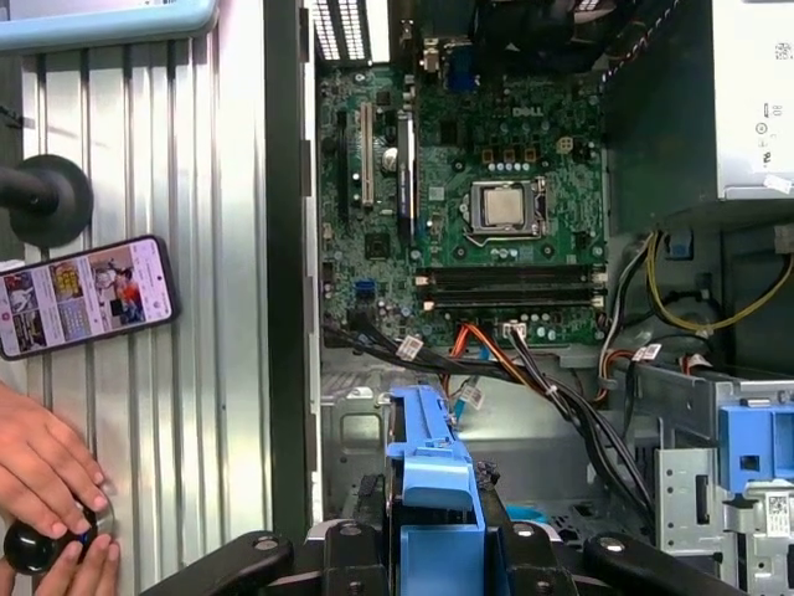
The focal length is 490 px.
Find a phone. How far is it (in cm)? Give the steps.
Location: (112, 291)
Edge pixels: (71, 256), (92, 340)
Size in pixels = sqrt((92 - 71)**2 + (340 - 256)**2) = 87 px
True size ~ 7.7 cm
Depth = focal length * true size / size in pixels = 490 * 7.7 / 87 = 43.4 cm
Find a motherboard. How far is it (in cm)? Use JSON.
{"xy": [462, 189], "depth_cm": 42.2}
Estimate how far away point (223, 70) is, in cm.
44.2
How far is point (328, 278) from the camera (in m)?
0.41
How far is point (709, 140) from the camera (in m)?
0.29
